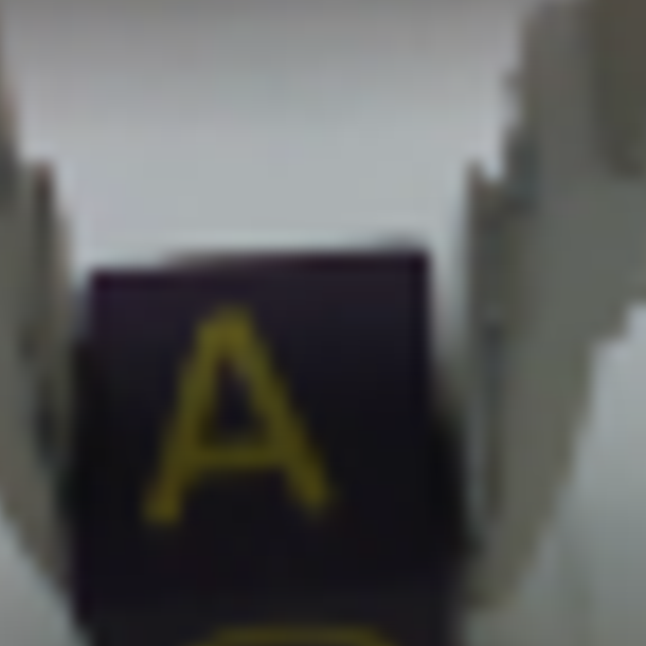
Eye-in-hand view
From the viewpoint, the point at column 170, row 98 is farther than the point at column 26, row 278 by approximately three inches.
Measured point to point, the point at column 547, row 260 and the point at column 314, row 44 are four inches apart.
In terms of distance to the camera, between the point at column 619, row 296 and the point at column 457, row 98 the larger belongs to the point at column 457, row 98.
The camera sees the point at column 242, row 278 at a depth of seven inches.
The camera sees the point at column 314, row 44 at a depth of ten inches.
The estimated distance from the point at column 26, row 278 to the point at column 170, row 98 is three inches.
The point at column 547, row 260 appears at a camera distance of six inches.
